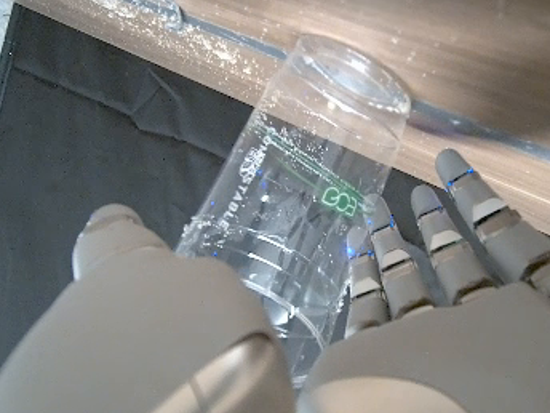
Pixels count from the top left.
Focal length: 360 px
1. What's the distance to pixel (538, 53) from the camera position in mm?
About 80 millimetres.
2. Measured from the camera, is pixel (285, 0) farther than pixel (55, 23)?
No
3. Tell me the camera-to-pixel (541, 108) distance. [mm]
About 103 millimetres from the camera.
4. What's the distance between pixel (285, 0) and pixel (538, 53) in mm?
It comes to 89 millimetres.
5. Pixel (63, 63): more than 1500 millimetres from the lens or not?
No
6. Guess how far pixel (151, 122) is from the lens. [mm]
It's roughly 661 millimetres from the lens.
